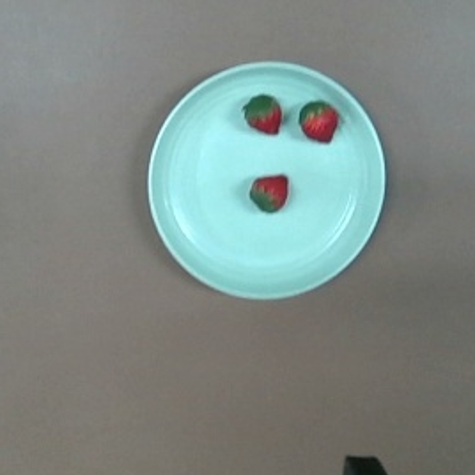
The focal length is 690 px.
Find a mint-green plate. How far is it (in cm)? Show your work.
Location: (247, 252)
Edge pixels: (266, 62), (266, 298)
Apparent size = 298 - 62 = 236 px
Real size ≈ 20.0 cm
Depth = focal length * real size / apparent size = 690 * 20.0 / 236 = 58.5 cm
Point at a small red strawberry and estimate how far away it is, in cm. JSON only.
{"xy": [268, 190], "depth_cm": 57.3}
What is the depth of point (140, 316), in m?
0.630
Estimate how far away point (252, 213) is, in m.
0.606
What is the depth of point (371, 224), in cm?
58.4
